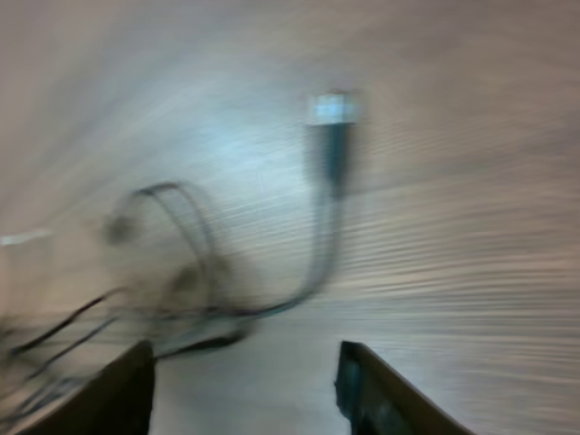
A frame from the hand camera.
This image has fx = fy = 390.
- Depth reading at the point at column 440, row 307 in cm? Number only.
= 18.9
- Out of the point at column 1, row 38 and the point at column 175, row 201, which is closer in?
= point at column 175, row 201
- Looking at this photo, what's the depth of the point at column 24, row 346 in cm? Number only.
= 52.8
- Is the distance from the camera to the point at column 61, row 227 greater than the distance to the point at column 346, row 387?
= yes
